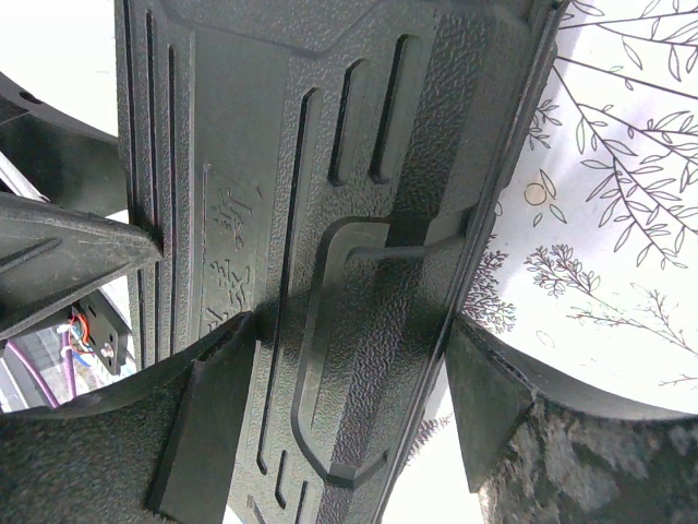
- the surface at (603, 261) depth estimate: 4.5 in
- the surface at (297, 133) range from camera: 4.3 in
- depth diff the surface at (550, 185) - the surface at (213, 391): 0.8 in
- depth at the surface at (328, 128): 4.0 in
